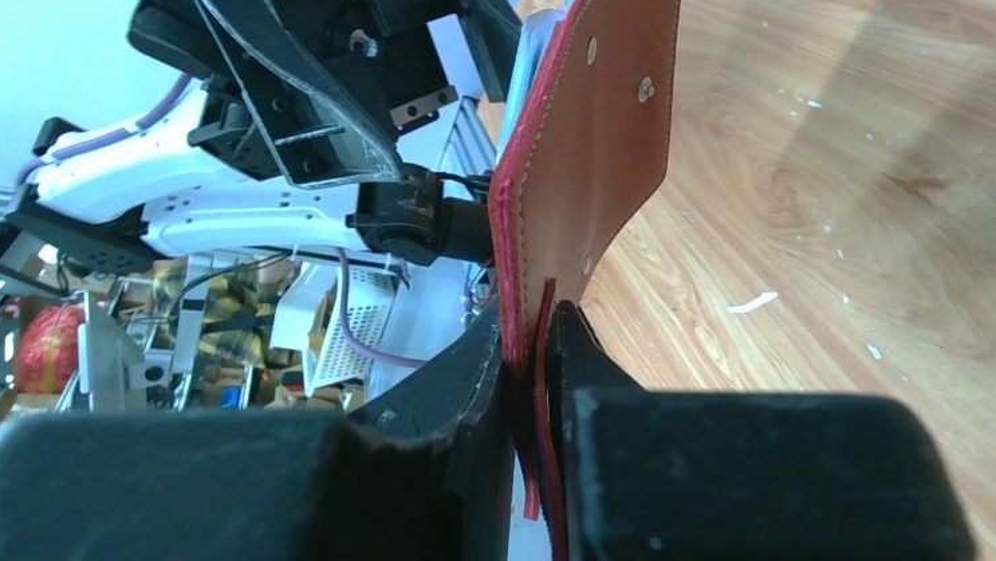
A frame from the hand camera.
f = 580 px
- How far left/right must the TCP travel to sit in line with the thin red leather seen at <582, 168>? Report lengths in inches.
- 0.5 inches right
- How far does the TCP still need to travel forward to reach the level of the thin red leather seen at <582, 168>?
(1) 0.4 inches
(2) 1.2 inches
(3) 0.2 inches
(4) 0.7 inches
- (2) 1.2 inches
